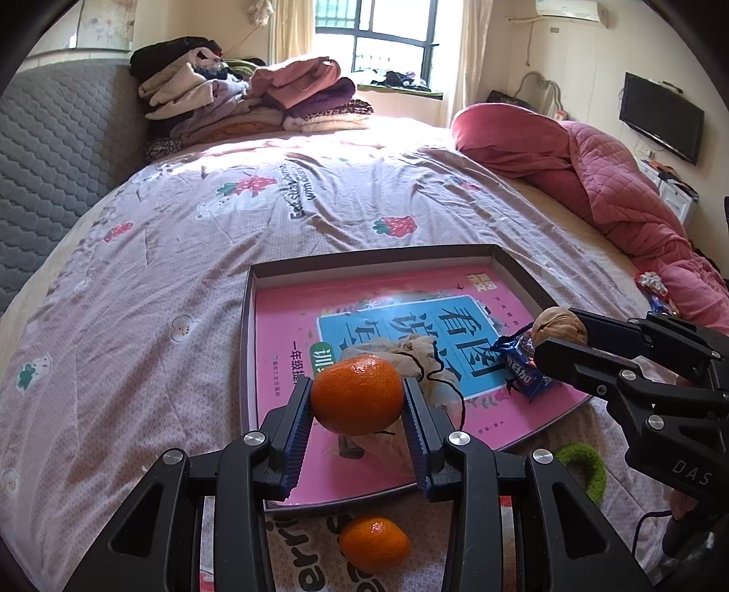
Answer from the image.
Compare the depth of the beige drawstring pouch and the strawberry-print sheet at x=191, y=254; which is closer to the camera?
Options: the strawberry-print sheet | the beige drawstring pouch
the beige drawstring pouch
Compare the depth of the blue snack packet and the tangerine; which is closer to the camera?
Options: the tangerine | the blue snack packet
the tangerine
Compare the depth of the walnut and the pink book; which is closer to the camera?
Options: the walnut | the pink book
the walnut
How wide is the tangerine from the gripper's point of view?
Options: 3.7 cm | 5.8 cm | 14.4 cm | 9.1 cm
3.7 cm
